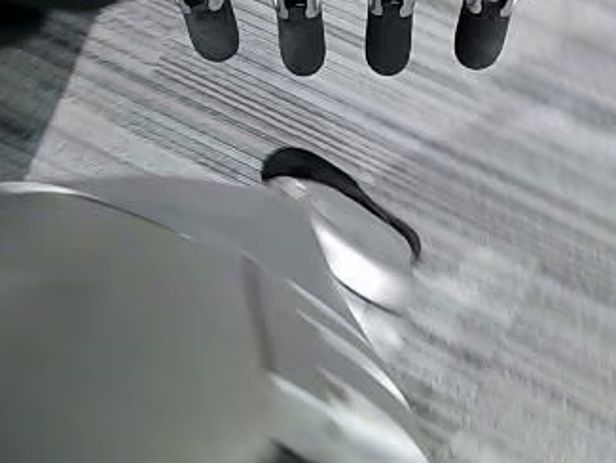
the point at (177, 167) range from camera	64.9 centimetres
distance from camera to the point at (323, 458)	21.0 centimetres
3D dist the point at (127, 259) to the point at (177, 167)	46.0 centimetres
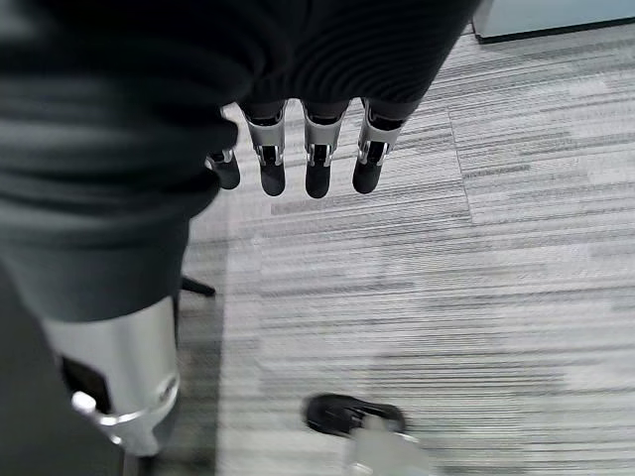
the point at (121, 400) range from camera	7.6 centimetres
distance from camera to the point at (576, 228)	58.5 centimetres
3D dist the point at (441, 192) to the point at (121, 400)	69.7 centimetres
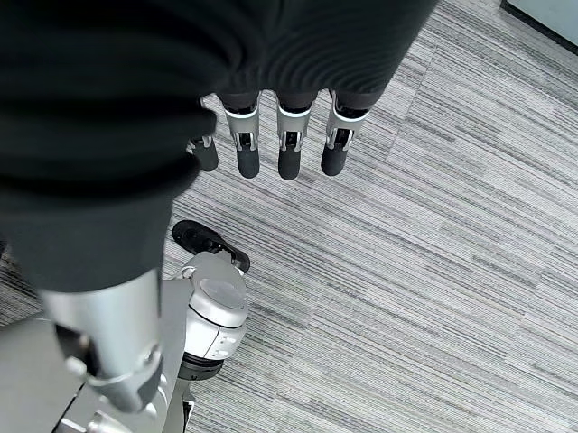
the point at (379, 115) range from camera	64.8 centimetres
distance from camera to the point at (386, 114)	64.9 centimetres
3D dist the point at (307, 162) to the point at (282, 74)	56.9 centimetres
